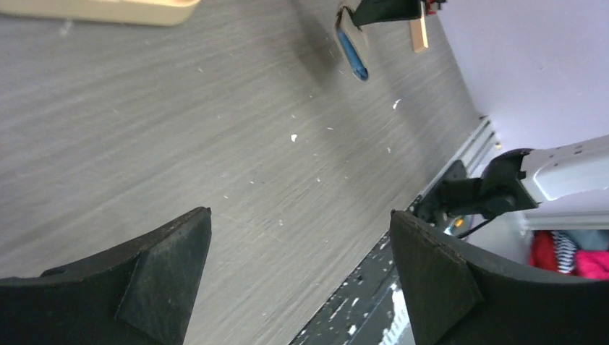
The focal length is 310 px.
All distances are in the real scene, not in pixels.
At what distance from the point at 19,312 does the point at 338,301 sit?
378mm

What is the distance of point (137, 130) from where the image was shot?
282 mm

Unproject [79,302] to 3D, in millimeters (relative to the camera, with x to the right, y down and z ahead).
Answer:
(-45, 26, 61)

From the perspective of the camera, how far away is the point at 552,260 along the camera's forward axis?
73.3 cm

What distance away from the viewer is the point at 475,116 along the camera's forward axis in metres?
0.71

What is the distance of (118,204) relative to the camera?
0.869 feet

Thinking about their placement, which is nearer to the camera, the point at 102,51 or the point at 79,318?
the point at 79,318

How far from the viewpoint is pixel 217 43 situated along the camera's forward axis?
345mm

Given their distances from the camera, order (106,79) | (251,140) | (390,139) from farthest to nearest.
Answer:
(390,139) → (251,140) → (106,79)

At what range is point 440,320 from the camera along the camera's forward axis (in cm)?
9.3

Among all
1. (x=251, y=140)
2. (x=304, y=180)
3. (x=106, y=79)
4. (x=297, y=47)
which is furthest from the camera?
(x=297, y=47)

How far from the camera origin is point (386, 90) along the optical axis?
0.52 metres

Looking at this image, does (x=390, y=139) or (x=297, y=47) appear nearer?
(x=297, y=47)

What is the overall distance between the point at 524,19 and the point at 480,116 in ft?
0.69

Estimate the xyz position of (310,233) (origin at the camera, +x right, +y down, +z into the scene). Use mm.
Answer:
(7, 75, 382)

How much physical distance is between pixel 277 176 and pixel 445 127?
1.352ft

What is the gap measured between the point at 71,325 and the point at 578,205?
93.8 cm

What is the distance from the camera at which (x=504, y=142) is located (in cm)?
75.3

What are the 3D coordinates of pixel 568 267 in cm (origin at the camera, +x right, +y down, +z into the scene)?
(61.3, 22.0, 71.8)

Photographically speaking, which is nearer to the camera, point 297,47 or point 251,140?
point 251,140

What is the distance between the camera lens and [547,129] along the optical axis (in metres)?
0.68

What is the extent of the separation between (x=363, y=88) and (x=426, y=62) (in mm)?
214

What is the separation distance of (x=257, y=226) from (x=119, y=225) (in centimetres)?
13.2
